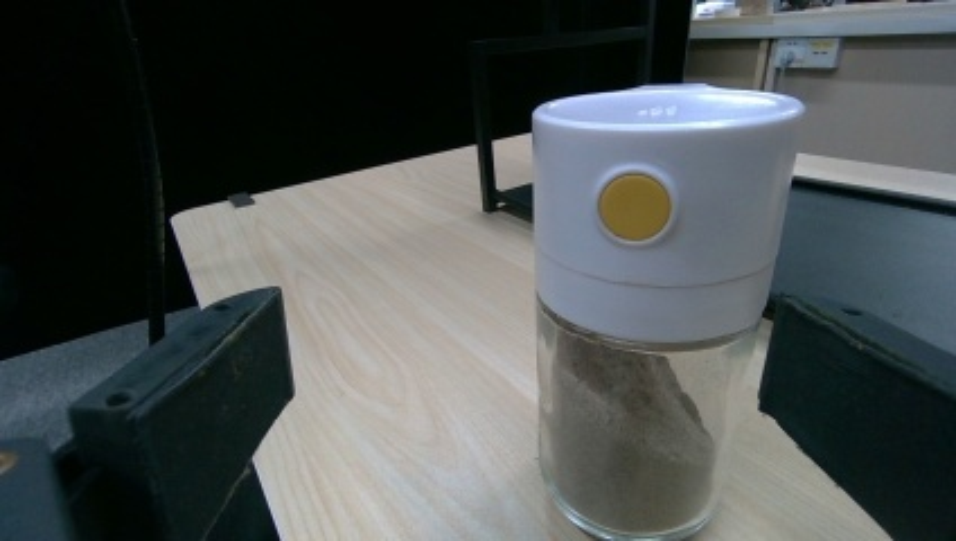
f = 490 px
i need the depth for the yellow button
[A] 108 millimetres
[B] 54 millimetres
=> [A] 108 millimetres
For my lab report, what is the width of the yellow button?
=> 15 millimetres
